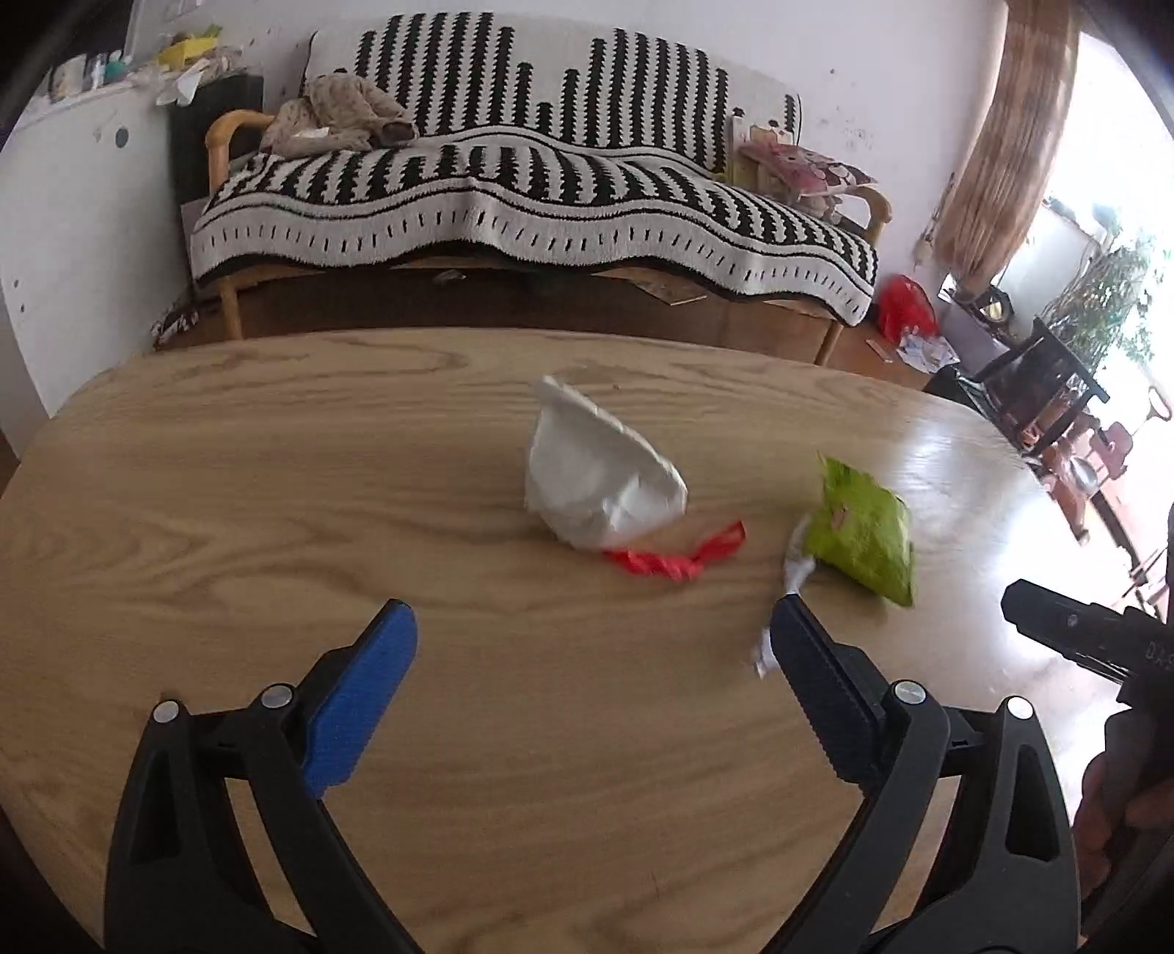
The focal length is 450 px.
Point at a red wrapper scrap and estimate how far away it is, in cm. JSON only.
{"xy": [675, 562], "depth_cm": 20.9}
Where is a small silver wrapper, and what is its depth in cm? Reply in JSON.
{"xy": [796, 569], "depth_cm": 21.6}
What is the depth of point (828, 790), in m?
0.147
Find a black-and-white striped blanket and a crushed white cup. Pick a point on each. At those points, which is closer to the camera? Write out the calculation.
Black-and-white striped blanket: at (528, 191), depth ≈ 72.2 cm
Crushed white cup: at (598, 478), depth ≈ 18.6 cm
Comparison: 18.6 < 72.2
Closer: crushed white cup
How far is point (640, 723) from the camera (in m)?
0.164
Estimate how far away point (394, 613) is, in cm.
9.9
